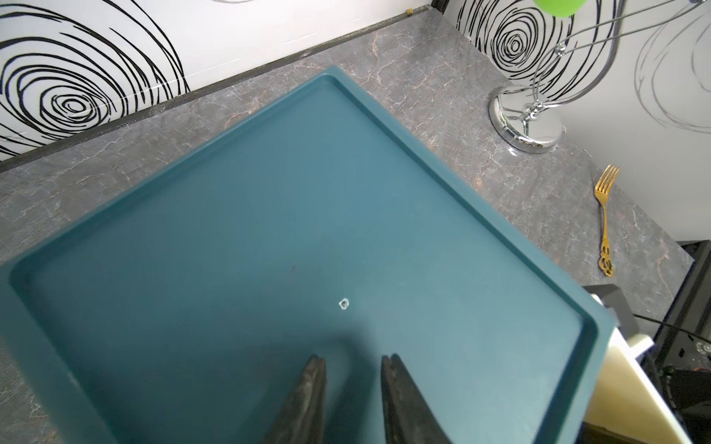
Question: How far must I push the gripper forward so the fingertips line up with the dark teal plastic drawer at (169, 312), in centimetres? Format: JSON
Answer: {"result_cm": 1.2}

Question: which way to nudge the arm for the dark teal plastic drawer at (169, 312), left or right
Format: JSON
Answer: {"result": "left"}

